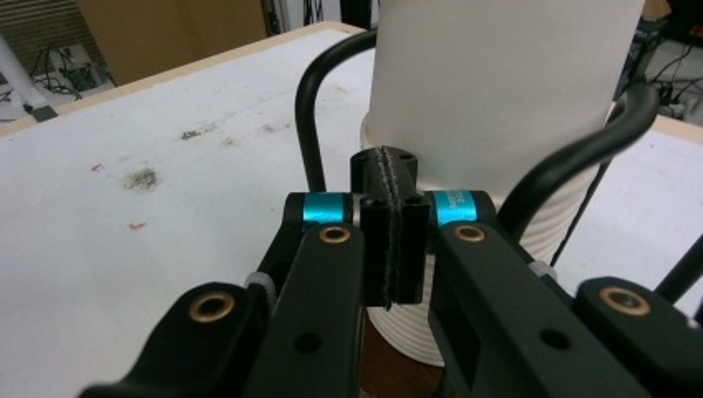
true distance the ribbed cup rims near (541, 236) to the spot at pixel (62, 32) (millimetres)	2170
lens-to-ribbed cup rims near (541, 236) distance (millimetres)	106
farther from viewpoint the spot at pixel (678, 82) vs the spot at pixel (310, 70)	spot at pixel (678, 82)
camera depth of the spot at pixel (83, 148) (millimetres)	326
